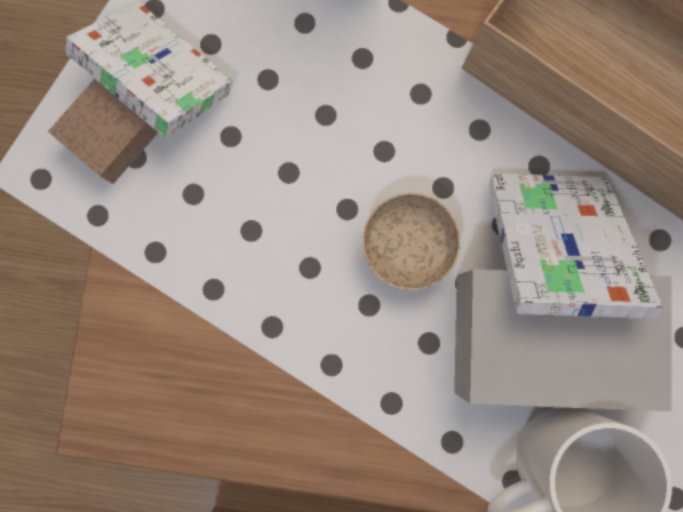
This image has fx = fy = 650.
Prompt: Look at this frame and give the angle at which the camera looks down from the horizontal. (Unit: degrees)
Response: 85°

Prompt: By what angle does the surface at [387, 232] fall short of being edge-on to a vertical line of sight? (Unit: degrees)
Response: 90°

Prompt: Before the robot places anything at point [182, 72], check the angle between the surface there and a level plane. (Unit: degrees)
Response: 34°

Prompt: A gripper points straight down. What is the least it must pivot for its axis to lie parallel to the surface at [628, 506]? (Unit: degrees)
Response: 0°

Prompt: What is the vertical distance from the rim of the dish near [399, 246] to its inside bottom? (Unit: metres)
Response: 0.020 m

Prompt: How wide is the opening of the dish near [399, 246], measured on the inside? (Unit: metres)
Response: 0.068 m

